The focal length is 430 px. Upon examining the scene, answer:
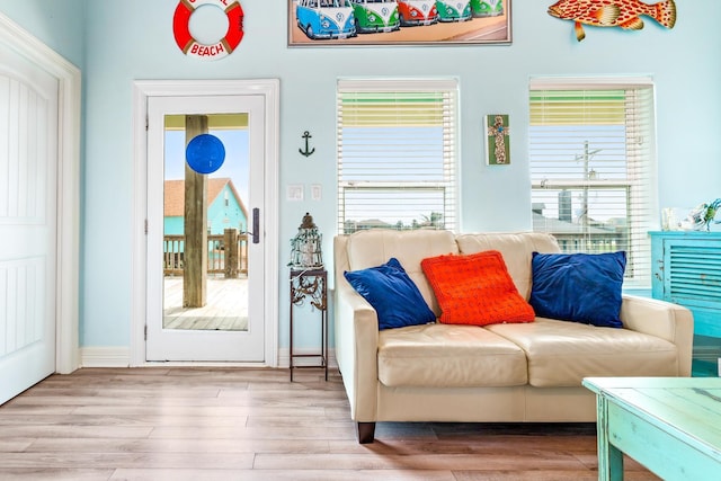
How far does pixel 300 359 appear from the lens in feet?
9.93

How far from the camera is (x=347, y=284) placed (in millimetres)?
2531

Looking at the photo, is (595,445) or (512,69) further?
(512,69)

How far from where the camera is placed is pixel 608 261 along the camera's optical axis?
239 cm

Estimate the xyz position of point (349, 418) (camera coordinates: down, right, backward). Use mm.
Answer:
(908, -55, -2184)

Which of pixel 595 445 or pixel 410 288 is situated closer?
pixel 595 445

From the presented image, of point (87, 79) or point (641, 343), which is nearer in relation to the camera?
point (641, 343)

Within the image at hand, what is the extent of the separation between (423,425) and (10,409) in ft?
7.14

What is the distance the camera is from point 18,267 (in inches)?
98.3

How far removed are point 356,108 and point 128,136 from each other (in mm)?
1634

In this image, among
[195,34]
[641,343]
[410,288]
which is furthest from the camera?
[195,34]

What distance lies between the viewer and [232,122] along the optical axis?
10.0ft

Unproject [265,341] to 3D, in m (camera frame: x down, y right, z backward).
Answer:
(0.72, -0.67, -3.03)

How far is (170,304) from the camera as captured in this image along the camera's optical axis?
3.06 metres

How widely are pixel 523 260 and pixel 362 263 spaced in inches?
39.4

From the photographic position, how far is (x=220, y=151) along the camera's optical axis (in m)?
3.06

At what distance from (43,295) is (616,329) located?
3.37 m

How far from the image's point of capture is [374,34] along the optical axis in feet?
10.00

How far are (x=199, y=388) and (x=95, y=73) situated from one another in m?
2.32

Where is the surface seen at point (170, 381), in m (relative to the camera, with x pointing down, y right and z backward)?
(0.89, -1.21, -2.72)

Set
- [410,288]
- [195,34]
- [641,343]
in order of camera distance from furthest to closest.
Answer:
[195,34]
[410,288]
[641,343]

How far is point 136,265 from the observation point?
3025mm

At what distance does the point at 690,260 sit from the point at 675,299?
262 mm
